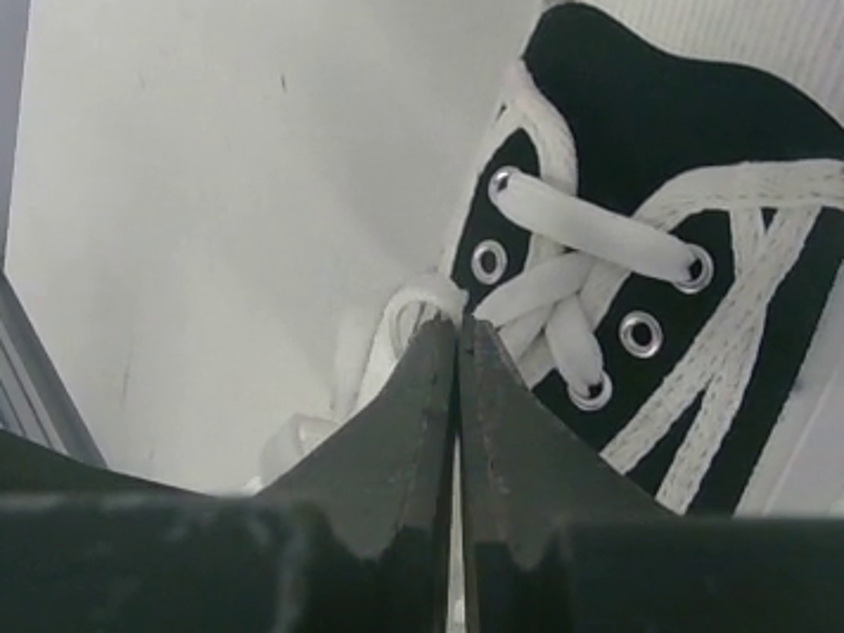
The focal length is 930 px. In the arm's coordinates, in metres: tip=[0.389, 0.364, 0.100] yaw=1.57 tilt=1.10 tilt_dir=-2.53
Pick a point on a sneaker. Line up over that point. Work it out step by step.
Sneaker: at (714, 233)
Where the gripper would land: (604, 319)
Error right in the picture ≈ 0.020 m
Error up in the picture ≈ 0.016 m
Picture right, in the arm's axes = (cos(yaw), sin(yaw)) = (cos(1.57), sin(1.57)) = (0.001, 1.000)
Picture up, in the arm's axes = (-sin(yaw), cos(yaw)) = (-1.000, 0.001)
Move = error right × picture right + error up × picture up = 0.020 × (0.001, 1.000) + 0.016 × (-1.000, 0.001) = (-0.016, 0.020) m
Goal = tip + move = (0.389, 0.364) + (-0.016, 0.020) = (0.373, 0.384) m
Length of the move = √((-0.016)² + 0.020²) = 0.026 m
Lined up to begin with (within 0.02 m)? 0.026 ≥ 0.02, so no
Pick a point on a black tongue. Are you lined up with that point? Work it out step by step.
Black tongue: at (650, 114)
Where the gripper would land: (604, 319)
Error right in the picture ≈ 0.005 m
Error up in the picture ≈ 0.038 m
Picture right, in the arm's axes = (cos(yaw), sin(yaw)) = (cos(1.57), sin(1.57)) = (0.001, 1.000)
Picture up, in the arm's axes = (-sin(yaw), cos(yaw)) = (-1.000, 0.001)
Move = error right × picture right + error up × picture up = 0.005 × (0.001, 1.000) + 0.038 × (-1.000, 0.001) = (-0.038, 0.005) m
Goal = tip + move = (0.389, 0.364) + (-0.038, 0.005) = (0.351, 0.369) m
Length of the move = √((-0.038)² + 0.005²) = 0.038 m
Lined up (within 0.02 m)? 0.038 ≥ 0.02, so no
